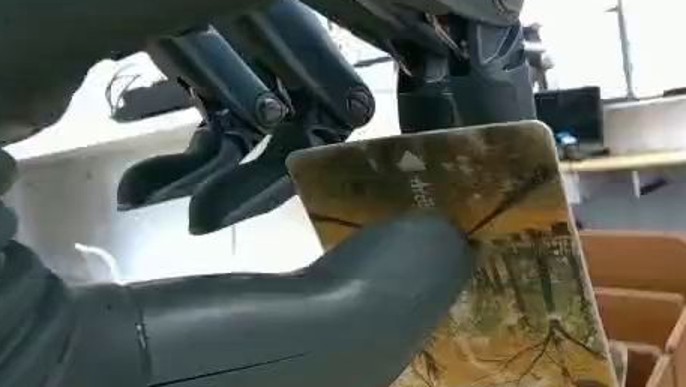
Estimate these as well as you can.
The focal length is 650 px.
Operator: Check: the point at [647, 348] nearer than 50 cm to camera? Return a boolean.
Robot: true
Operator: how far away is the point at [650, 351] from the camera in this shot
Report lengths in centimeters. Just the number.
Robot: 21.0
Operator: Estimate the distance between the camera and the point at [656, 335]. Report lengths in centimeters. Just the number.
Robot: 23.8
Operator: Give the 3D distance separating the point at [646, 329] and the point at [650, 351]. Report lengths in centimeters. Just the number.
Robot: 3.4
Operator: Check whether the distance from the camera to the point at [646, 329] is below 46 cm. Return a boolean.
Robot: true
